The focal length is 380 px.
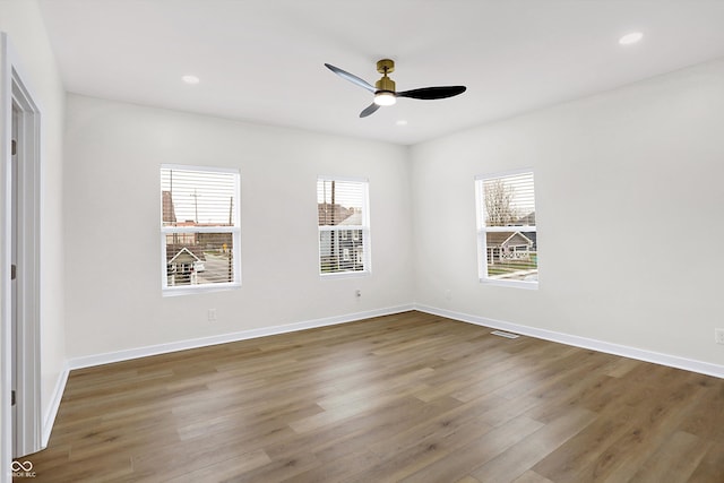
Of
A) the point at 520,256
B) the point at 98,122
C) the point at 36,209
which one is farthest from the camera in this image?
the point at 520,256

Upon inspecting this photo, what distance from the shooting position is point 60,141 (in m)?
3.41

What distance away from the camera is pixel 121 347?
3.99 metres

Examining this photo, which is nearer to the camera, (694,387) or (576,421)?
(576,421)

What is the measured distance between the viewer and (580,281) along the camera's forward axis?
420 cm

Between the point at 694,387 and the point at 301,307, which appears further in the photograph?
the point at 301,307

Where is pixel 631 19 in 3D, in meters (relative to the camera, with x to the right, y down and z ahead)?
(1.85, -1.52, 2.62)

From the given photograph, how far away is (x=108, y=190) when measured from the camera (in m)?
3.94

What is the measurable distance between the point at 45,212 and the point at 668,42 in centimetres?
472

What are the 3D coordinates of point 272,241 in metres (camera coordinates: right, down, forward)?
(-1.16, 0.00, 4.93)

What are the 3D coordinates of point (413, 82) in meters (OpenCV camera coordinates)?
(0.49, -1.53, 3.66)

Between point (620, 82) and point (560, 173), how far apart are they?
103cm

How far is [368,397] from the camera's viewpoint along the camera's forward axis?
2965mm

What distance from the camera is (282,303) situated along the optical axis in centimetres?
500

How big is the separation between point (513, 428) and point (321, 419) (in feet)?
4.12

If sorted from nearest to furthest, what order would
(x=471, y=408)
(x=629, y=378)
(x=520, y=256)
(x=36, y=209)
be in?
(x=36, y=209) → (x=471, y=408) → (x=629, y=378) → (x=520, y=256)

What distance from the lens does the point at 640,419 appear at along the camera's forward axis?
254 centimetres

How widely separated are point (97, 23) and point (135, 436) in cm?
276

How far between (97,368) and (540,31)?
16.0 ft

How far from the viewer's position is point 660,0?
7.90ft

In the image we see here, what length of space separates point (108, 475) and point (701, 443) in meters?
3.34

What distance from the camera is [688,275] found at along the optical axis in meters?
3.44

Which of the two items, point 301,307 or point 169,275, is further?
point 301,307
